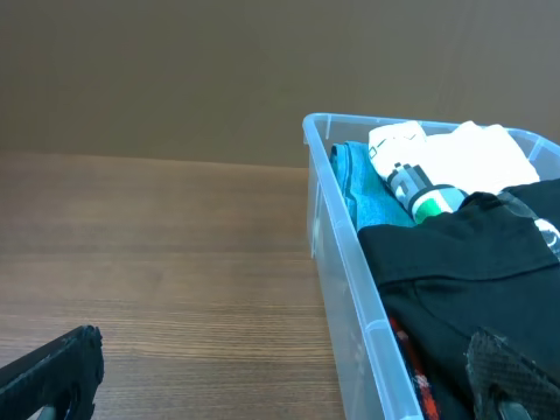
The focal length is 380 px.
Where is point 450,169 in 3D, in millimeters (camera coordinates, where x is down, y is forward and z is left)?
(-37, 345, -158)

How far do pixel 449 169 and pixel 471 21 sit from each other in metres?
0.30

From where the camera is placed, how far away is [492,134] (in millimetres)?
402

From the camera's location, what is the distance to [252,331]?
1.053ft

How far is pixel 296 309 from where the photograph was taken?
0.35 meters

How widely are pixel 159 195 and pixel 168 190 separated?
0.02 m

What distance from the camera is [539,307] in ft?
0.62

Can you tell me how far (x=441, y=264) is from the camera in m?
0.19

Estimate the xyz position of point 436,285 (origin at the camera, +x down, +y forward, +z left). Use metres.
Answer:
(0.037, 0.182, -0.076)

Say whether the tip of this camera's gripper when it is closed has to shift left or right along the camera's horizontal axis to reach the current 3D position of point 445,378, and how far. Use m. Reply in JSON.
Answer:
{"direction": "right", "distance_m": 0.070}

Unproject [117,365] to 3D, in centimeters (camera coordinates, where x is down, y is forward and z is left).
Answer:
(11.7, 28.4, 12.2)

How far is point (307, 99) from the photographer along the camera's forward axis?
0.57 m

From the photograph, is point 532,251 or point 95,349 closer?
point 95,349

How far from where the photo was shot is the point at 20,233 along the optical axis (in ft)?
1.37

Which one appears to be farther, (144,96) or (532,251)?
(144,96)

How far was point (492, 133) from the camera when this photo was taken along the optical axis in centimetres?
40.3

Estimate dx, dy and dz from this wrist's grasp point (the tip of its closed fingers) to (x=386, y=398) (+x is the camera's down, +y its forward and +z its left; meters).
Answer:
(0.031, 0.034, -0.036)

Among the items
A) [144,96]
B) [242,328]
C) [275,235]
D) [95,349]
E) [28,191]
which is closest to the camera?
[95,349]

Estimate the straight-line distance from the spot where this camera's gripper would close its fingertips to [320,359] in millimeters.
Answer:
226

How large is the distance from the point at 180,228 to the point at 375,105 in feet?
1.14

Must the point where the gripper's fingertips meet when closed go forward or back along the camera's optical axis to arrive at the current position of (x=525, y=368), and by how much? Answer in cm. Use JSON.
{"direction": "back", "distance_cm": 2.4}

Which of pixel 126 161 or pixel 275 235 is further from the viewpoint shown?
pixel 126 161

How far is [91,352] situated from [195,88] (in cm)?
52.3

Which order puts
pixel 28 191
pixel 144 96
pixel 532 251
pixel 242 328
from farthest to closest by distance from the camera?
pixel 144 96, pixel 28 191, pixel 242 328, pixel 532 251

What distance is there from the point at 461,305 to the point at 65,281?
338 mm

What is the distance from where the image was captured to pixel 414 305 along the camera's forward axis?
6.99 inches

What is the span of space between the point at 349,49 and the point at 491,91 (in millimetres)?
233
